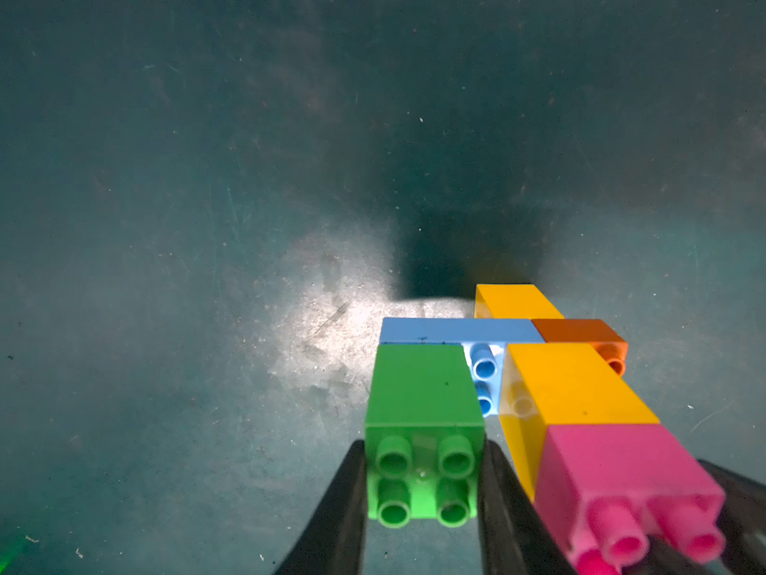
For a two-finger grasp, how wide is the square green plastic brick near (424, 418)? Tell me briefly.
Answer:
Probably around 31 mm.
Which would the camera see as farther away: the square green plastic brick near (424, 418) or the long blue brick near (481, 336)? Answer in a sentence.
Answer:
The long blue brick is further.
